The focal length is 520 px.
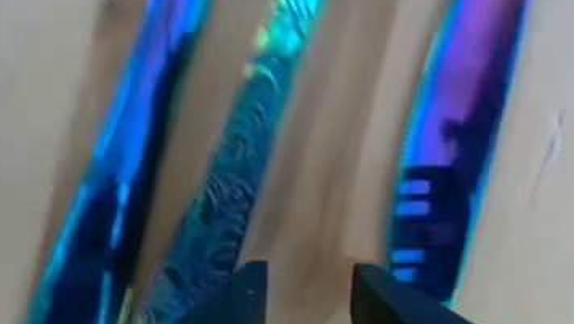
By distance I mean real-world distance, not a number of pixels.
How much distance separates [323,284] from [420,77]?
49 millimetres

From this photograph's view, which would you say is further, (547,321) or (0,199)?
(547,321)

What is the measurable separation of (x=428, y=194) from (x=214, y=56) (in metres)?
0.055

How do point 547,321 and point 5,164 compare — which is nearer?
point 5,164

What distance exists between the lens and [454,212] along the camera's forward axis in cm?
11.7

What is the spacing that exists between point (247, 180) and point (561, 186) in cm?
7.1

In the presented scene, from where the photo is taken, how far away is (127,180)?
0.106m

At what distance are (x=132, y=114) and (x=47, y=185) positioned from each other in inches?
0.88

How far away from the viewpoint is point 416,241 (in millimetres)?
116

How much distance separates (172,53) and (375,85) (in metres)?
0.043

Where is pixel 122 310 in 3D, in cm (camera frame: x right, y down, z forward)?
(-3.5, 3.2, 10.8)

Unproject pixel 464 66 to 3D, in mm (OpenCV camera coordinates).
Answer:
(38, -20, 115)

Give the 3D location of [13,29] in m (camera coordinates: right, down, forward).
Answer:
(-0.053, -0.026, 0.099)

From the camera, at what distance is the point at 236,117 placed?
10.9 centimetres

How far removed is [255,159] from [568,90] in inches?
2.81

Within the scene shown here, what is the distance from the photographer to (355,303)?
0.331 ft

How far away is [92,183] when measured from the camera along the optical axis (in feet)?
0.343

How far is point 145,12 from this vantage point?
0.104 metres

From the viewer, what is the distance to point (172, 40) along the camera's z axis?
10.6 cm

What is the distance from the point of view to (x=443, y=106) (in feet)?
0.378
